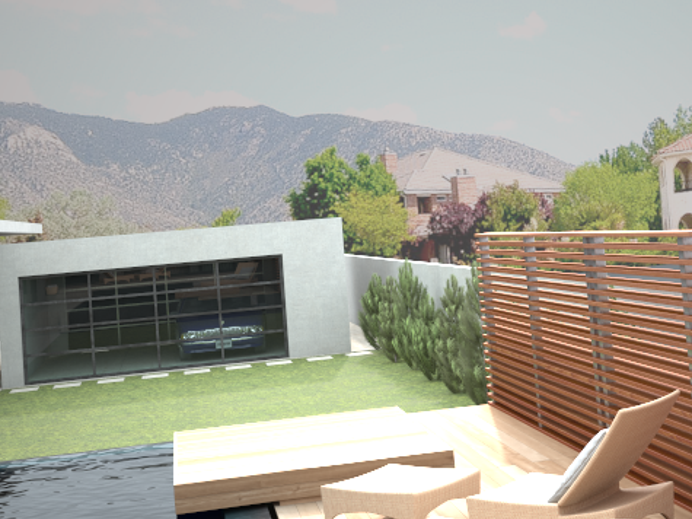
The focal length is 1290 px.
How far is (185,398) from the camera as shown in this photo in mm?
21627

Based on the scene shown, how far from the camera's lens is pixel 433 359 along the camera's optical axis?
2052 centimetres

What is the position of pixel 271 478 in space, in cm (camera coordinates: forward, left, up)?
(944, 51, -154)

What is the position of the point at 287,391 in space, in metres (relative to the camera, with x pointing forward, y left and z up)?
(21.25, 0.91, -2.10)

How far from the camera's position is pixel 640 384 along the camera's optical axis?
8695 millimetres

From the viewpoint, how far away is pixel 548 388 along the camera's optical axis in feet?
37.3

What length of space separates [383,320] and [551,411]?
13083 millimetres

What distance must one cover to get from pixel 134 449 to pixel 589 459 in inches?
252

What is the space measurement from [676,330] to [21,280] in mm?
20135

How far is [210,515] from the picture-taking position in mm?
9437

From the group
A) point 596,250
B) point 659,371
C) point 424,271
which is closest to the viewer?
point 659,371

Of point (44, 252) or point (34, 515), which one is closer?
point (34, 515)

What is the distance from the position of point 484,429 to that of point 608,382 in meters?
2.46

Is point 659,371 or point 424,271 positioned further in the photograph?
point 424,271

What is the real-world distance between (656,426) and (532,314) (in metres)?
3.82

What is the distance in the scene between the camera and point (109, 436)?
59.2ft

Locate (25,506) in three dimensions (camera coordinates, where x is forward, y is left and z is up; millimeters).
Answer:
(10457, 2431, -1871)

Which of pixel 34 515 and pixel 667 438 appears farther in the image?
pixel 34 515

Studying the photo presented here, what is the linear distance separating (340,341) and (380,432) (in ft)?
53.3

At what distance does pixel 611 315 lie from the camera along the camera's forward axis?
30.3 ft

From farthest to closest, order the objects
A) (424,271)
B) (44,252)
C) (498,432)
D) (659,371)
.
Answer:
1. (44,252)
2. (424,271)
3. (498,432)
4. (659,371)

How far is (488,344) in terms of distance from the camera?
13040 millimetres

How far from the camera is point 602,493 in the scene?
7671 mm
